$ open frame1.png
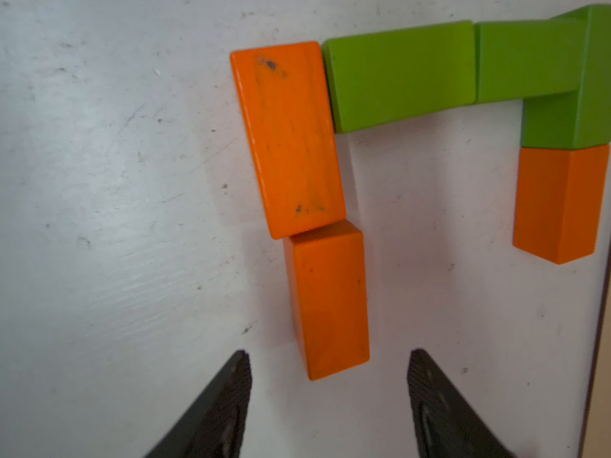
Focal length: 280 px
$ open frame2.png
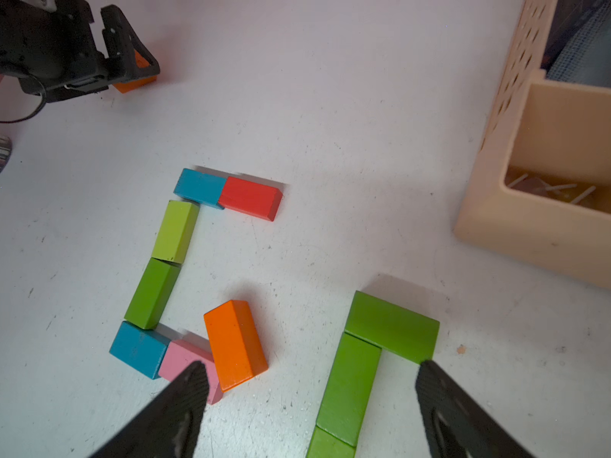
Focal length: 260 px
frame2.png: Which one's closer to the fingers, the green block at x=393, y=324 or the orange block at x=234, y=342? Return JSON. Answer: {"result": "green block"}
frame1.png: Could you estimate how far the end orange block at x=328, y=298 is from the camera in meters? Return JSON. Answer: {"result_m": 0.117}
